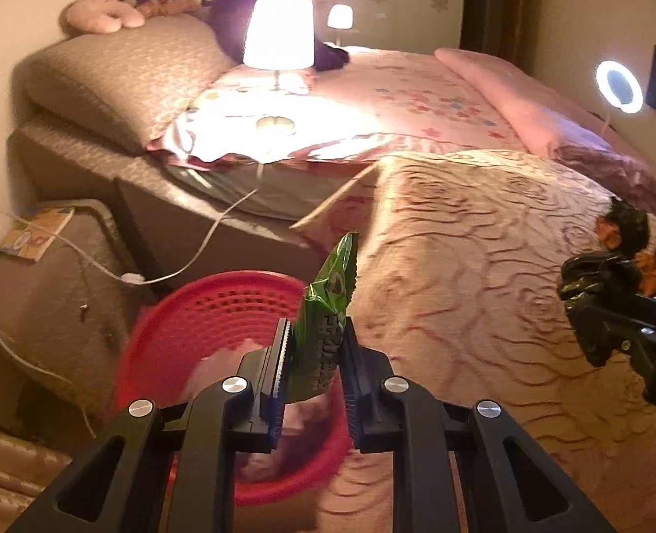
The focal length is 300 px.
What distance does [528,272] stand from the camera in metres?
0.21

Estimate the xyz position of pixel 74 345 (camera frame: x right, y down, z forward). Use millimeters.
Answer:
(-591, 196, 515)

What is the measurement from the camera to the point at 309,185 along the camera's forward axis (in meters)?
0.68

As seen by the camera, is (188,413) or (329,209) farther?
(329,209)

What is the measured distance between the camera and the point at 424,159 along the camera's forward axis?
1.053 feet

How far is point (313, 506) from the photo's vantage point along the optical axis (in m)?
0.16

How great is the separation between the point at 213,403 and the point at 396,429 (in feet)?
0.15

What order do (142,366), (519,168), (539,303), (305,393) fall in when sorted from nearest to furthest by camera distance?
(305,393)
(539,303)
(142,366)
(519,168)

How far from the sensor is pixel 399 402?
7.4cm

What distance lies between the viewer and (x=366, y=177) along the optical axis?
35.5 cm

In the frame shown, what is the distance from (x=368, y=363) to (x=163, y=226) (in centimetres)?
75.1

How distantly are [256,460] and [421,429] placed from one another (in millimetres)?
224

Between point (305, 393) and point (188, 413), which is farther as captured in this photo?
point (305, 393)

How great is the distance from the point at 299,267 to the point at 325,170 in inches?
9.80

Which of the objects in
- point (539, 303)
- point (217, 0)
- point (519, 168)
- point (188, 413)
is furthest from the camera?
point (217, 0)

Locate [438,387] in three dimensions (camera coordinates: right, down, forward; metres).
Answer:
(0.062, 0.068, 0.153)

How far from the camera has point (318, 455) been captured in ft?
0.66

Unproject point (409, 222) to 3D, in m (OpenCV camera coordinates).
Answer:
(0.068, -0.037, 0.248)

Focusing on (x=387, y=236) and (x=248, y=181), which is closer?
(x=387, y=236)

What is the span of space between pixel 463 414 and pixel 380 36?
145.54 inches

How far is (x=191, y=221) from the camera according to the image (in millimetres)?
677

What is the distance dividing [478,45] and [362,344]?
4.45 m

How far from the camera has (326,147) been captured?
26.26 inches
